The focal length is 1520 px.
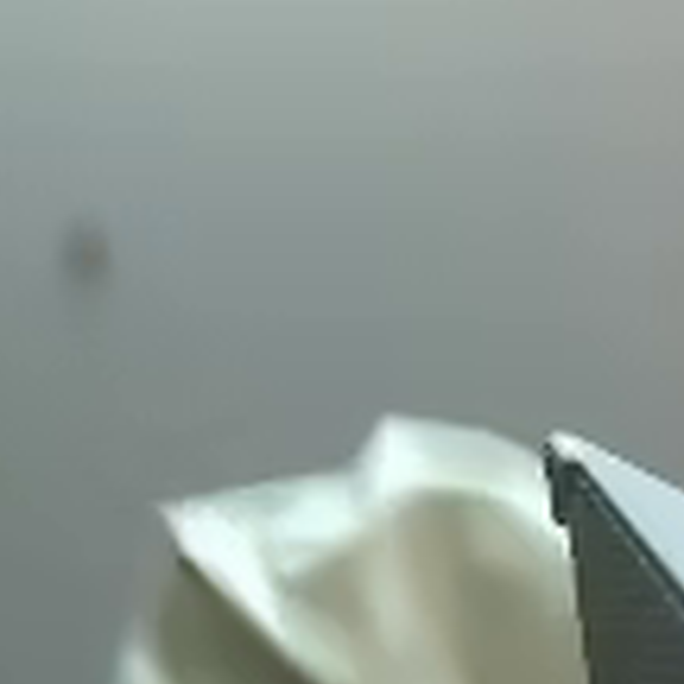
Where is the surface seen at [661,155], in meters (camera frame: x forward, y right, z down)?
(0.501, 0.104, -0.061)

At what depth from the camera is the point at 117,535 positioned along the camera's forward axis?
42.8 centimetres

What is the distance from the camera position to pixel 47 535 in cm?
42.6

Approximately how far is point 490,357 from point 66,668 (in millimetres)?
153

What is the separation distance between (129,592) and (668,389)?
0.170m

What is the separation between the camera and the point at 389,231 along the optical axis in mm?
475

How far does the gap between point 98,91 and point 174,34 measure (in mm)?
34

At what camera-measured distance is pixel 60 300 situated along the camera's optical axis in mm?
450

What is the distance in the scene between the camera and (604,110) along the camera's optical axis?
1.661 feet

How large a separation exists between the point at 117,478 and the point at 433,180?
14.0cm

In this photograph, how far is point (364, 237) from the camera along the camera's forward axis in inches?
18.62

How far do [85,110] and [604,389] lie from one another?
0.600ft

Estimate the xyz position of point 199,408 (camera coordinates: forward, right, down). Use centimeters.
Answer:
(44.4, -4.1, 1.9)

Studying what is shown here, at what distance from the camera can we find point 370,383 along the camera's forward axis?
0.454 meters

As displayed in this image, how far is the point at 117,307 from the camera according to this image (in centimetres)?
45.2

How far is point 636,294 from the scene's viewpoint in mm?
477

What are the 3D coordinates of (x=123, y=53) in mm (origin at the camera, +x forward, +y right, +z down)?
(490, -71, -94)

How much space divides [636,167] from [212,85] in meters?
0.140
